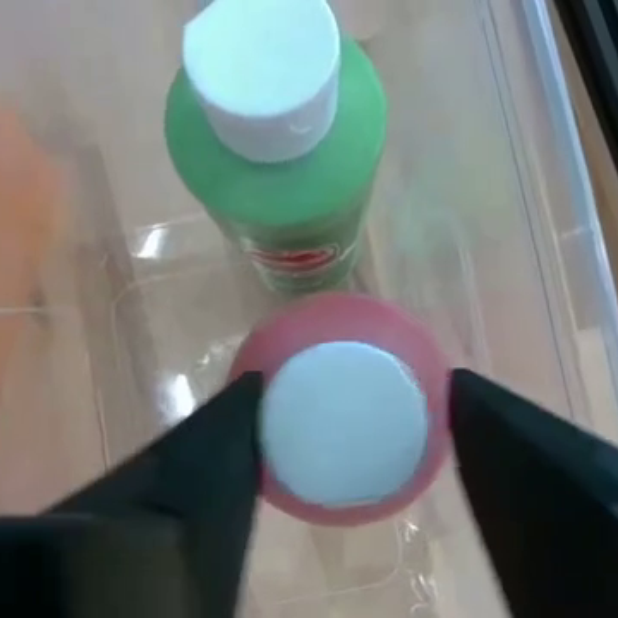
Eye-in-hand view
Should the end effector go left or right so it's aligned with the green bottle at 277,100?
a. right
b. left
b. left
